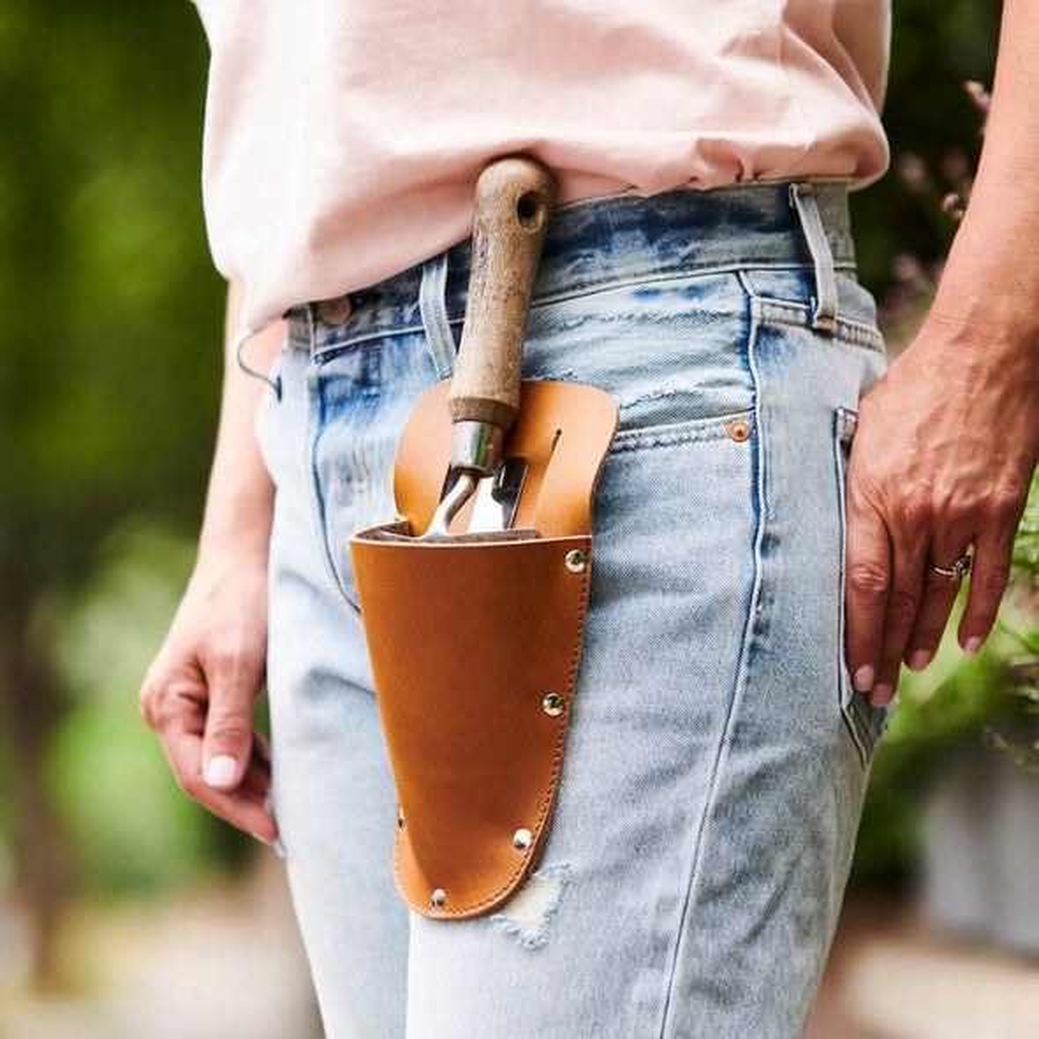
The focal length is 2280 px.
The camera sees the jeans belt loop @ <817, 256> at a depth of 98.0 cm.
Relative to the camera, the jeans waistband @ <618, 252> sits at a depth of 96.8 cm.
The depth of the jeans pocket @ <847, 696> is 95.1 cm.
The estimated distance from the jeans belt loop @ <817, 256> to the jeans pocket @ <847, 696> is 18.9 cm.
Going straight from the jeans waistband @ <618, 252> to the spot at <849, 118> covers 12.0 cm.
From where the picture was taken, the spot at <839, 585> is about 94.7 cm away.
